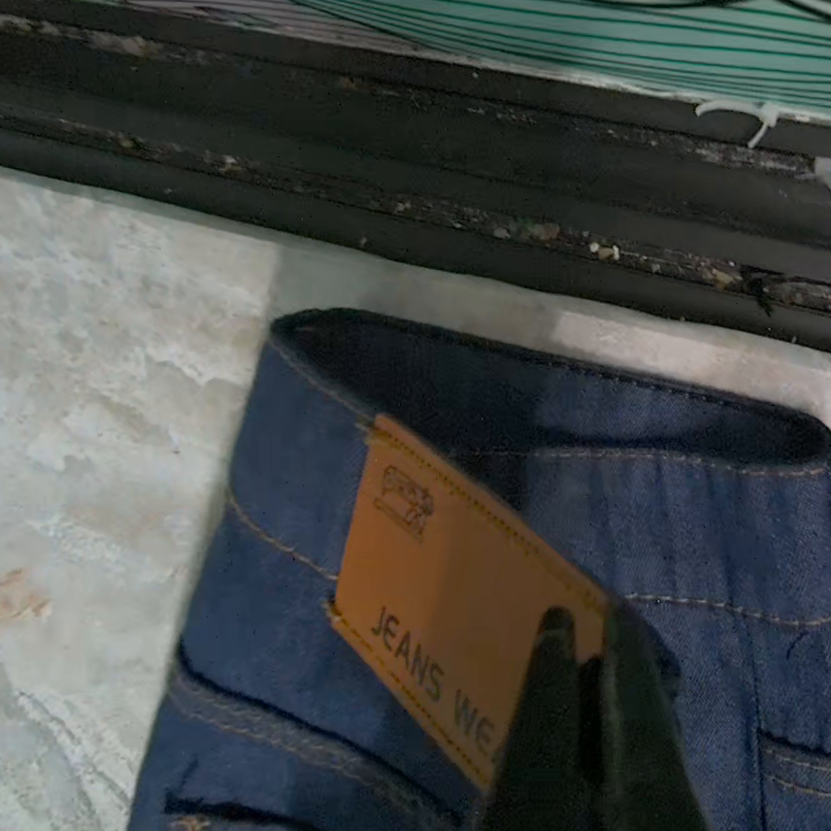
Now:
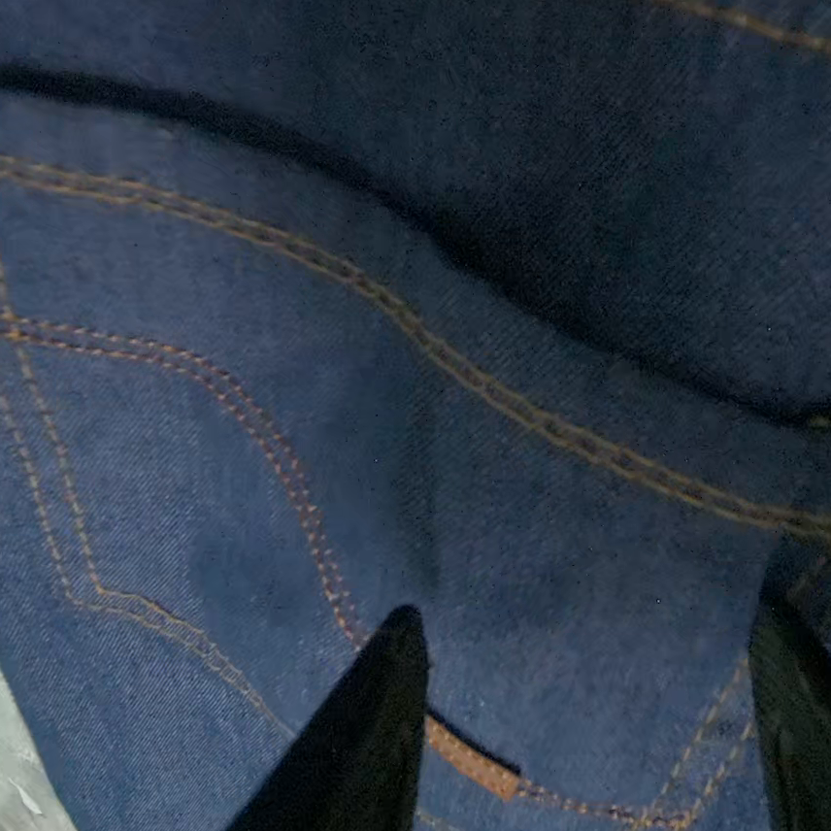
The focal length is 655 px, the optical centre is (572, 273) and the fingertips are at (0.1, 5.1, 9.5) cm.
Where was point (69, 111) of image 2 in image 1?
[257, 828]
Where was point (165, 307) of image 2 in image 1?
out of view
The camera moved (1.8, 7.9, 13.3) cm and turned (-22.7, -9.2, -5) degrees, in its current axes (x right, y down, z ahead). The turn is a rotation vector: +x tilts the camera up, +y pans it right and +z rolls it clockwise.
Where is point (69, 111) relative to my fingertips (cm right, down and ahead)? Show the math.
Same point in image 1: (257, 828)
Lens distortion: small, but non-square pixels can throw off triangulation
Depth ~ 9.6 cm
Right of the camera ~ -7.4 cm
Down from the camera ~ -2.2 cm
Offset = (right, down, depth) - fingertips = (-7.4, -2.2, 9.6) - (0.1, 5.1, 9.5) = (-7.5, -7.3, 0.1) cm
Is that point where the fingertips would close? no
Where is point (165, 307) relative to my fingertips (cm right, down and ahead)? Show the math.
Same point in image 1: out of view, so can't triangulate
Depth ~ 11.1 cm
Right of the camera = (x - centre x) * depth / focal length = (165 - 572) * 11.1 / 655 = -6.9 cm
Down from the camera = (y - centre y) * depth / focal length = (307 - 273) * 11.1 / 655 = 0.6 cm
Offset = (right, down, depth) - fingertips = (-6.9, 0.6, 11.1) - (0.1, 5.1, 9.5) = (-7.0, -4.5, 1.6) cm
Is that point where the fingertips would close? no
